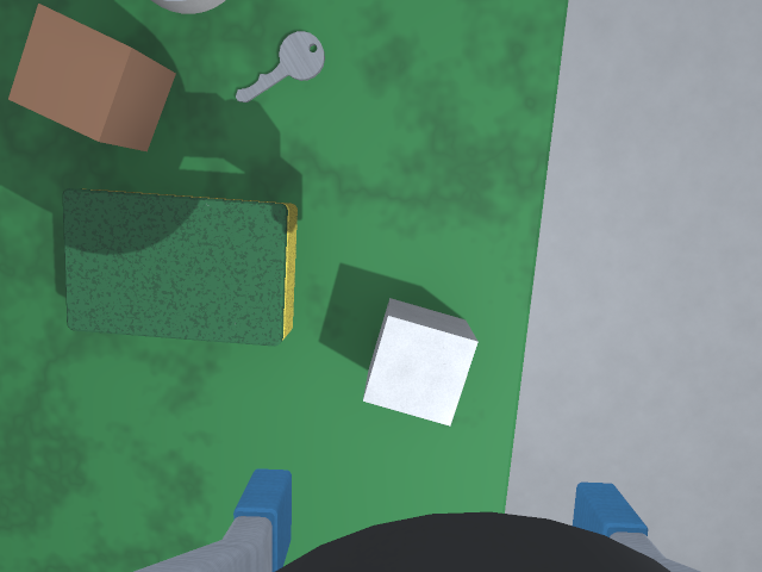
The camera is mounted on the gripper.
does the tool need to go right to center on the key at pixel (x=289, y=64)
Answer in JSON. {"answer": false}
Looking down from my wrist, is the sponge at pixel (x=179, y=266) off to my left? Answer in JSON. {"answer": true}
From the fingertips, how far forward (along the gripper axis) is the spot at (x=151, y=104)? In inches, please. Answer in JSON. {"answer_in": 5.5}
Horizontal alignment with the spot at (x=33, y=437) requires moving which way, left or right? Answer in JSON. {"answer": "left"}
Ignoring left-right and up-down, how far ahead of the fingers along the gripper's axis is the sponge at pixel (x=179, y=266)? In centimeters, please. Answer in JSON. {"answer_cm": 12.1}
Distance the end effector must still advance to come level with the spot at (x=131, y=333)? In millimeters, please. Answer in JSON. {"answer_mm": 122}
